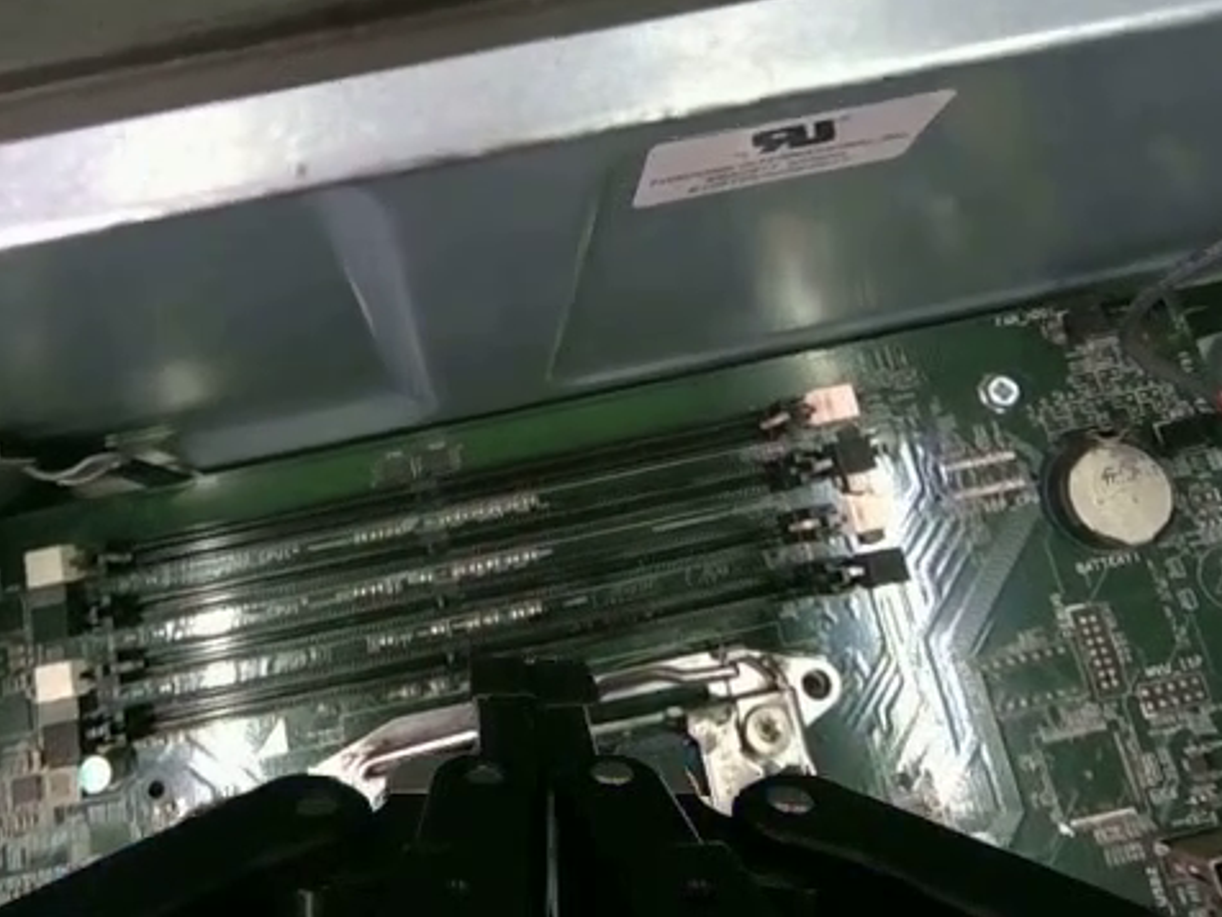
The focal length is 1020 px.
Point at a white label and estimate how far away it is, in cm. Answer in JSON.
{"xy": [714, 163], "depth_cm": 10.3}
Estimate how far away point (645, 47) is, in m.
0.06
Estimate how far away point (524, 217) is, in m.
0.11
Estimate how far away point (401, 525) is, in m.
0.20
